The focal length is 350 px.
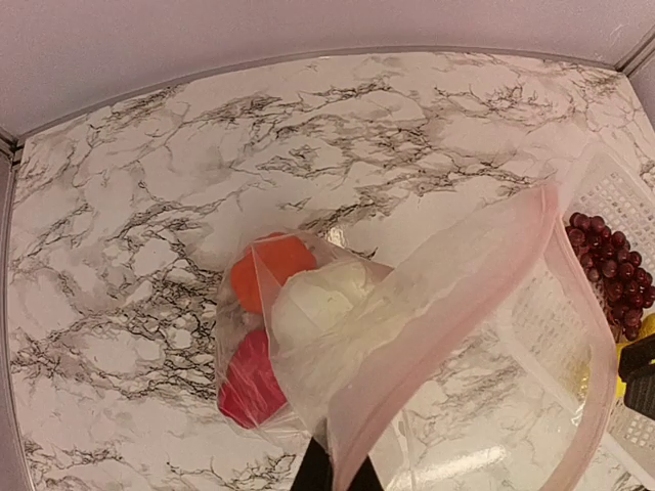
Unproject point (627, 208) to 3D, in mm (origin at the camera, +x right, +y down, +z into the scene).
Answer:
(397, -59, 347)

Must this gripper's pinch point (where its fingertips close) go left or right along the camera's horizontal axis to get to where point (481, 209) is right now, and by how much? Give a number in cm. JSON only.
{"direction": "right", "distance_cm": 17.0}

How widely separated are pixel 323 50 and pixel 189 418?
493mm

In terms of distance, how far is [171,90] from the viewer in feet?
1.339

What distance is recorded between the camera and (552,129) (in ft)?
1.343

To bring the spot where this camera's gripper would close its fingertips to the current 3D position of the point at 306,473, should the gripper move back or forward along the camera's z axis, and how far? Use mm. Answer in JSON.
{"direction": "back", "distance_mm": 29}

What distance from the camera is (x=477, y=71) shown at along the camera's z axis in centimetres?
42.7

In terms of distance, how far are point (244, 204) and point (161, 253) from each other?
4.35 inches

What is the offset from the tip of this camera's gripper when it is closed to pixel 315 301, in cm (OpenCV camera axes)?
(-1.5, -1.6, 16.7)

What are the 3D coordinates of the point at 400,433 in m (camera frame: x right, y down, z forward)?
(0.069, 0.187, 0.319)

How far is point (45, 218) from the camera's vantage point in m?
0.363

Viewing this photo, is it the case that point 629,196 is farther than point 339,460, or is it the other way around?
point 629,196

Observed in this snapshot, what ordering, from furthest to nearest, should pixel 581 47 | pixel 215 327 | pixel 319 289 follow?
pixel 581 47 > pixel 215 327 > pixel 319 289

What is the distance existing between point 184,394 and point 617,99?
806 mm

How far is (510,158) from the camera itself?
0.394 m

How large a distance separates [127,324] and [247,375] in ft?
0.570

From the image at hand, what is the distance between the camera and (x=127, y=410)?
31.4cm

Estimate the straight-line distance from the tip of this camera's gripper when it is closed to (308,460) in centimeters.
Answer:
2.6

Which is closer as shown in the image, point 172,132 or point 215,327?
point 215,327

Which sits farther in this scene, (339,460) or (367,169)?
(367,169)

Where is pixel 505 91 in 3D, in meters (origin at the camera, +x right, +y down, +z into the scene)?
(0.247, -0.232, 0.420)

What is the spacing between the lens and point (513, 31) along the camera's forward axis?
16.44 inches

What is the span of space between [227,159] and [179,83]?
158mm

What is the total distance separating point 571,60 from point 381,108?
15.87 inches

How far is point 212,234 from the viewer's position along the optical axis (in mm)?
362

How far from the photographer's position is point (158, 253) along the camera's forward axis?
35.6 cm

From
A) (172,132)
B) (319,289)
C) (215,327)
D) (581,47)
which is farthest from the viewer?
(581,47)
